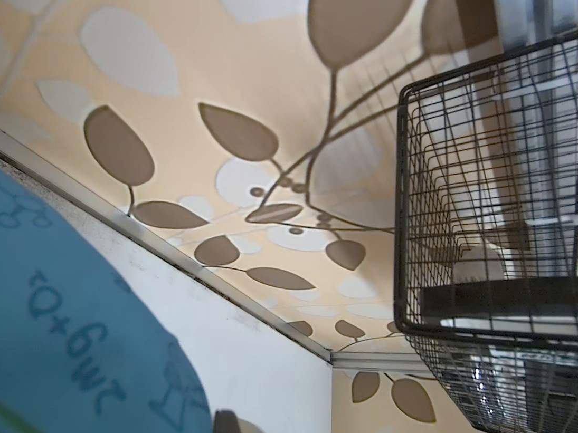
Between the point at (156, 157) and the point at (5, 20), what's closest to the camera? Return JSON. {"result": "point at (5, 20)"}
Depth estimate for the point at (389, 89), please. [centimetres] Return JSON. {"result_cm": 28.4}
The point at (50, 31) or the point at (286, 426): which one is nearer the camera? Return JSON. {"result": "point at (50, 31)"}
